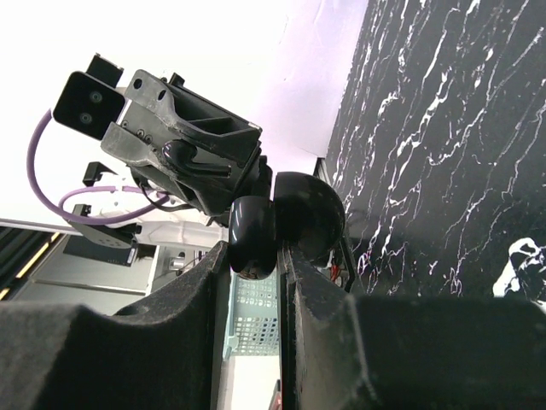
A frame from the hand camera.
* **the surface at <506, 117> depth:** 9.5 in.
* **the surface at <388, 73> depth from viewpoint:** 18.7 in.
* **the surface at <231, 122> distance from lens:** 8.8 in.
* **depth to the surface at <118, 83>:** 11.0 in.
* **estimated depth of the surface at <214, 14>:** 25.9 in.
* **the surface at <9, 269> depth:** 106.2 in.
